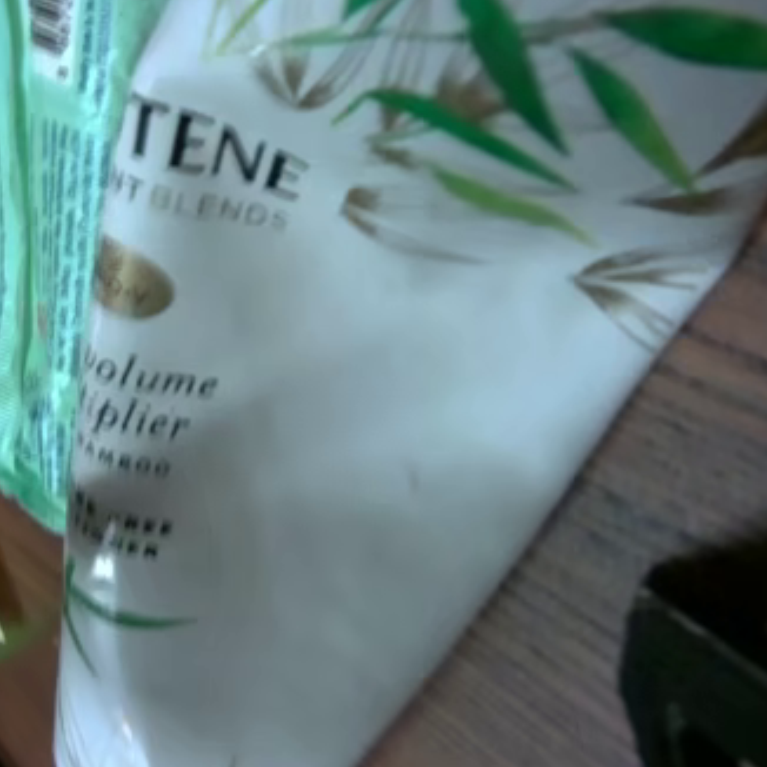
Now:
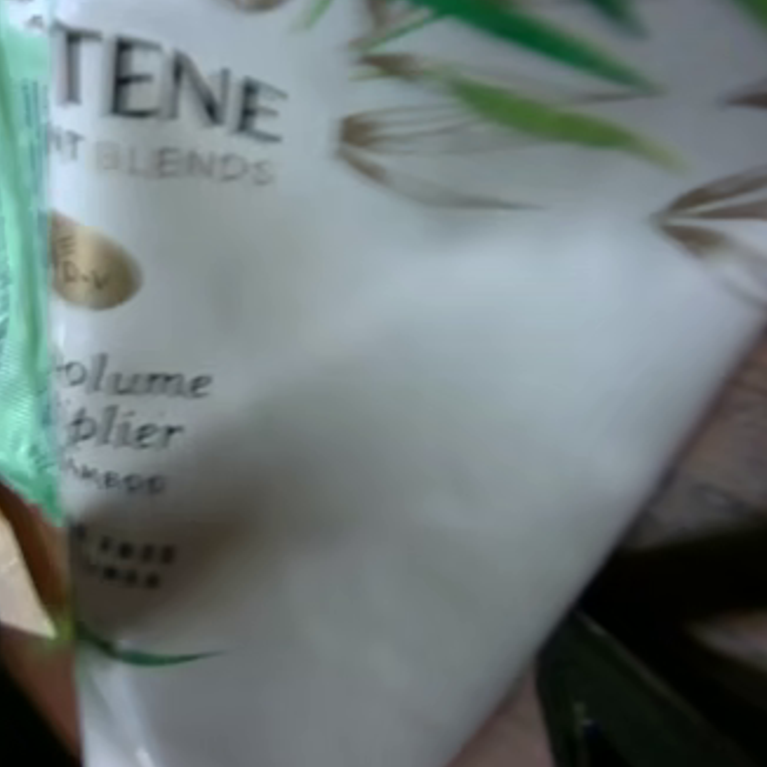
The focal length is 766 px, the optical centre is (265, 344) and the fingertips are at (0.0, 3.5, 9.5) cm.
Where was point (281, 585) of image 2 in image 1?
[258, 559]
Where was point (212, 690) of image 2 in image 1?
[188, 653]
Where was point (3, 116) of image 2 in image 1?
[19, 147]
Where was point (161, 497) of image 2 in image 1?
[164, 479]
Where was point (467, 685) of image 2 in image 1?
[407, 656]
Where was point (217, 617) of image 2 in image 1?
[201, 586]
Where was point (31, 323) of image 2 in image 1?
[24, 328]
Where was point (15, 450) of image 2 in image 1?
out of view
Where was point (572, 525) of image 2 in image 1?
[500, 516]
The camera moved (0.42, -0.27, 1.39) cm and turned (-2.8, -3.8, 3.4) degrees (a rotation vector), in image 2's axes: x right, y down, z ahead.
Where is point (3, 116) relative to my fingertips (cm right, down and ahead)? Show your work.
Match in image 1: (19, 147)
Lens distortion: small
Without the rotation = (19, 147) rotated by (2.8, 3.8, -3.4) degrees = (59, 124)
Disparity in x = 59 - 3 = 56 px
Pixels from centre = 59 - 265 = -206 px
Depth = (focal length * move right - pixels from centre * move ahead) / disparity = (766 * 0.42 - (-206) * 1.39) / 56 = (321.72 - (-286.34)) / 56 = 608.06 / 56 = 10.9 cm
Right of the camera = (x - centre x) * depth / focal length = (3 - 265) * 10.9 / 766 = -3.7 cm
Down from the camera = (y - centre y) * depth / focal length = (116 - 344) * 10.9 / 766 = -3.2 cm
From the fingertips = (right, down, depth) - fingertips = (-3.7, -3.2, 10.9) - (0.0, 3.5, 9.5) = (-3.7, -6.7, 1.4) cm
Between the fingers? no
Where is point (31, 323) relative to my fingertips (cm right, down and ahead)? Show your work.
Match in image 1: (24, 328)
Lens distortion: small
Without the rotation = (24, 328) rotated by (2.8, 3.8, -3.4) degrees = (77, 304)
Disparity in x = 77 - 31 = 46 px
Pixels from centre = 77 - 265 = -188 px
Depth = (focal length * move right - pixels from centre * move ahead) / disparity = (766 * 0.42 - (-188) * 1.39) / 46 = (321.72 - (-261.32)) / 46 = 583.04 / 46 = 12.7 cm
Right of the camera = (x - centre x) * depth / focal length = (31 - 265) * 12.7 / 766 = -3.9 cm
Down from the camera = (y - centre y) * depth / focal length = (323 - 344) * 12.7 / 766 = -0.3 cm
From the fingertips = (right, down, depth) - fingertips = (-3.9, -0.3, 12.7) - (0.0, 3.5, 9.5) = (-3.9, -3.8, 3.2) cm
Between the fingers? no
